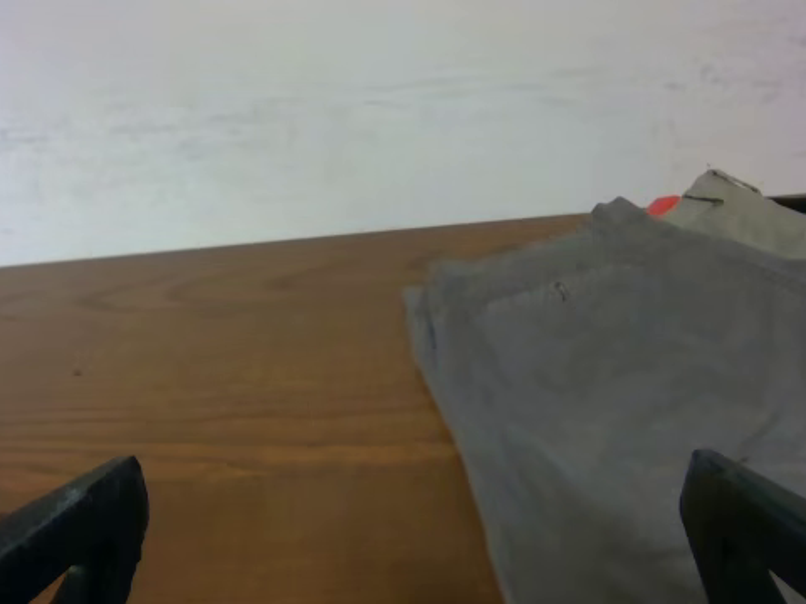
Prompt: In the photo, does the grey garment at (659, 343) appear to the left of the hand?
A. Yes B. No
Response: B. No

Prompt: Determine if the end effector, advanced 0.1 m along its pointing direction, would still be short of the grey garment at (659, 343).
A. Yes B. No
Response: A. Yes

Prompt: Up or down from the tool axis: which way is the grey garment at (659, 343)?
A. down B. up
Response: A. down

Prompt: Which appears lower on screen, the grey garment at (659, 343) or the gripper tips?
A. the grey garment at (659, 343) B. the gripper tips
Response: B. the gripper tips

